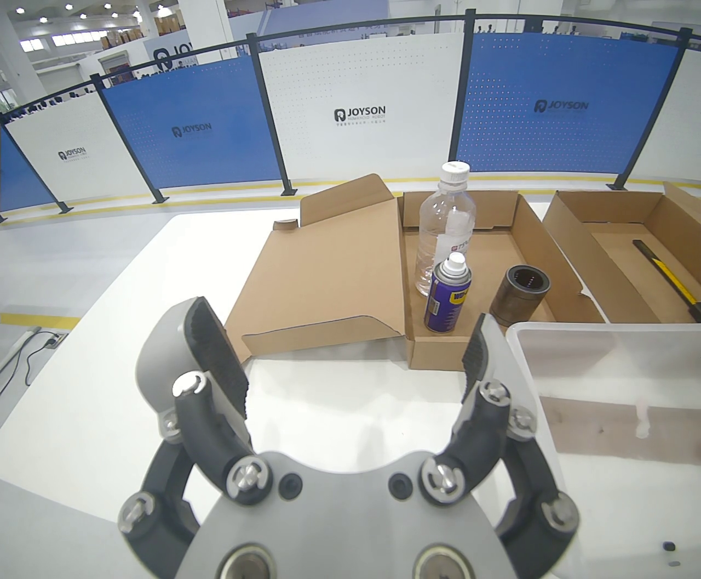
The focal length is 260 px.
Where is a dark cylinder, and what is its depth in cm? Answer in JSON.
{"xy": [524, 286], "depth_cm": 33.1}
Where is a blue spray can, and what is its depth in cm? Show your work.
Position in the image: (451, 278)
Edges: (430, 288), (466, 296)
Apparent span = √((466 - 430)² + (296 - 288)²) = 37 px
Actual span ≈ 4.1 cm
Distance = focal length × actual span / apparent span = 260 × 4.1 / 37 = 28.8 cm
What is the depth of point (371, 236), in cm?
43.0
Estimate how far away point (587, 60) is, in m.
1.537
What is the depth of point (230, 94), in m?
2.033
